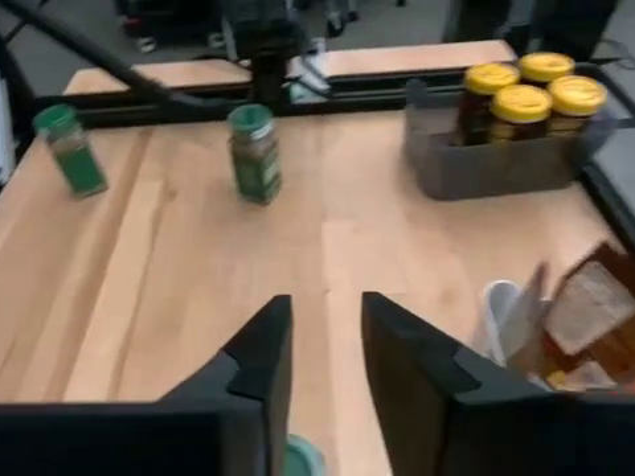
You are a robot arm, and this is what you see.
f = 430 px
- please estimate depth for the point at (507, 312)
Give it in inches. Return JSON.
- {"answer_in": 13.2}
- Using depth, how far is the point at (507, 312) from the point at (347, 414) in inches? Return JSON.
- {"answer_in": 5.8}
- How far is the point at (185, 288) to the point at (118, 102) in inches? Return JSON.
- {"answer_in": 14.7}
